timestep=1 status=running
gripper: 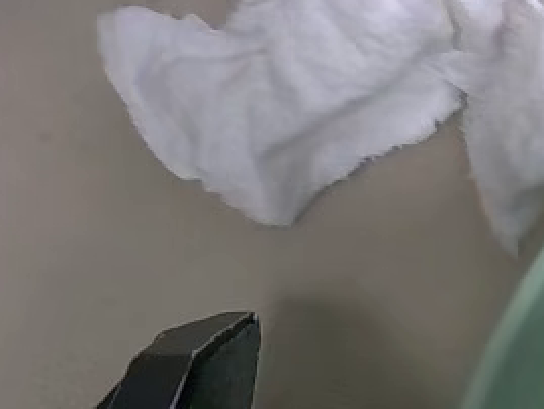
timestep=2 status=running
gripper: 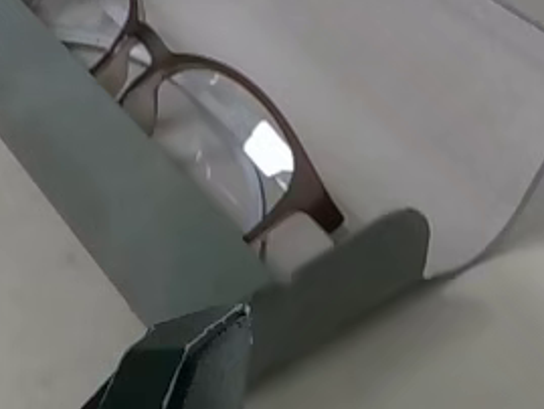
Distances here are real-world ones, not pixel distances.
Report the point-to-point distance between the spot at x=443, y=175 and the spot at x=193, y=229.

The distance is about 7.3 cm.

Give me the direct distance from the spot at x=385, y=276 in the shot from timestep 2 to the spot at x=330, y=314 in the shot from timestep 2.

It comes to 1.5 cm.

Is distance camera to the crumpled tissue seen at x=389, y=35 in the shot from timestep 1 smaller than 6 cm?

No.

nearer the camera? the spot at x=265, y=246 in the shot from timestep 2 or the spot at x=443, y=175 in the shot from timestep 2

the spot at x=265, y=246 in the shot from timestep 2

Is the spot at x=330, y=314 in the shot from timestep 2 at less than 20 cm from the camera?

Yes.

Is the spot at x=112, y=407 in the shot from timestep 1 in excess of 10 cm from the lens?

No.

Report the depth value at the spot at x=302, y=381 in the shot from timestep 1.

11.1 cm.

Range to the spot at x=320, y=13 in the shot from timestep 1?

About 10.7 cm.

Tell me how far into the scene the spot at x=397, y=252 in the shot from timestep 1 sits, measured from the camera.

11.8 cm from the camera.

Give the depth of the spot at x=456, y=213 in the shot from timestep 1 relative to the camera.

Around 11.9 cm.

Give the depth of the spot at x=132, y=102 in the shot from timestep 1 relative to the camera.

Somewhere near 12.0 cm.

